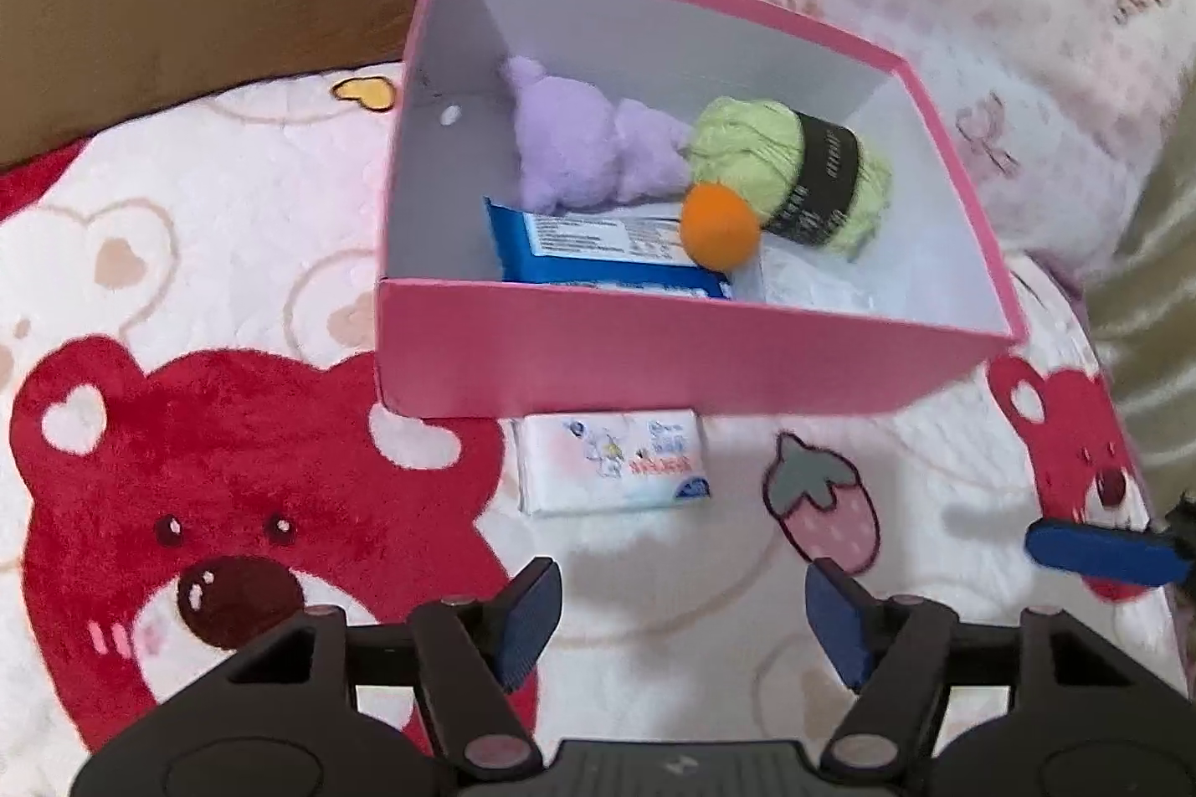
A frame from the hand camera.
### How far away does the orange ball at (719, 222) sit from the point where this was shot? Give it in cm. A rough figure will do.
Depth: 30 centimetres.

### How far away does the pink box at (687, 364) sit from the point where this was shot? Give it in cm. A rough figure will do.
Depth: 24 centimetres.

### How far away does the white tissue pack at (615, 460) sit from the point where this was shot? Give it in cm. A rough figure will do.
Depth: 26 centimetres.

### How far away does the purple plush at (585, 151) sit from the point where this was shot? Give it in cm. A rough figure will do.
Depth: 29 centimetres.

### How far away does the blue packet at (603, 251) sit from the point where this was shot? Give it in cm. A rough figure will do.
Depth: 29 centimetres.

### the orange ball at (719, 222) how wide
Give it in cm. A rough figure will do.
Close to 4 centimetres.

